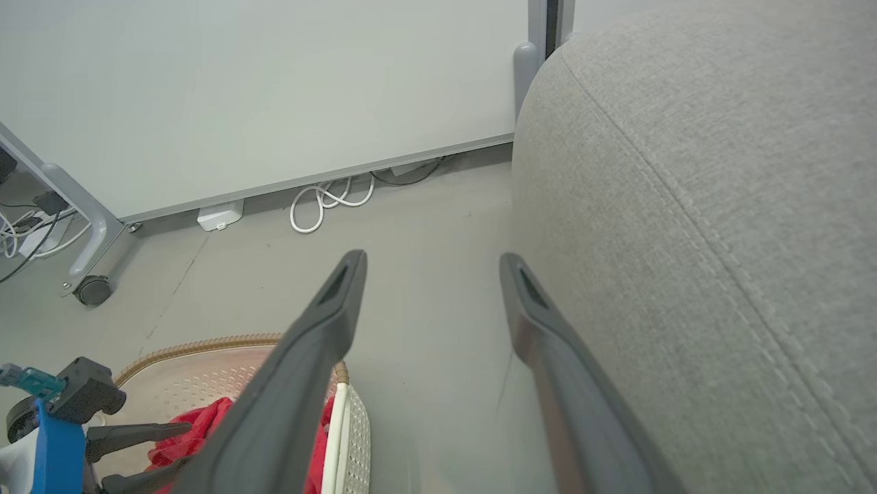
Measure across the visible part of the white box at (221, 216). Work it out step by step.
Actual size ≈ 10.0 cm
Opposite edges: (197, 222), (242, 212)
Apparent size = sqrt((242 - 197)^2 + (222 - 212)^2) = 46 px
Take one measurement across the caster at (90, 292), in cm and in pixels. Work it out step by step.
Actual size ≈ 6.7 cm
Opposite edges: (81, 302), (106, 277)
Apparent size = sqrt((106 - 81)^2 + (302 - 277)^2) = 35 px
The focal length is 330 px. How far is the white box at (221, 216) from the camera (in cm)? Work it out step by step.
Depth = focal length * actual size / apparent size = 330 * 10.0 / 46 = 71.7 cm
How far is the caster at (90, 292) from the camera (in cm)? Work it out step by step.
Depth = focal length * actual size / apparent size = 330 * 6.7 / 35 = 63.2 cm
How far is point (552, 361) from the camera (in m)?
0.069
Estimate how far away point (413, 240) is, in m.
0.629
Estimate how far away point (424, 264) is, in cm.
58.7
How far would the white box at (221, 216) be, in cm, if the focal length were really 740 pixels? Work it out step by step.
Depth = focal length * actual size / apparent size = 740 * 10.0 / 46 = 160.9 cm
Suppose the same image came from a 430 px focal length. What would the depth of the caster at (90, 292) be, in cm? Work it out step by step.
Depth = focal length * actual size / apparent size = 430 * 6.7 / 35 = 82.3 cm
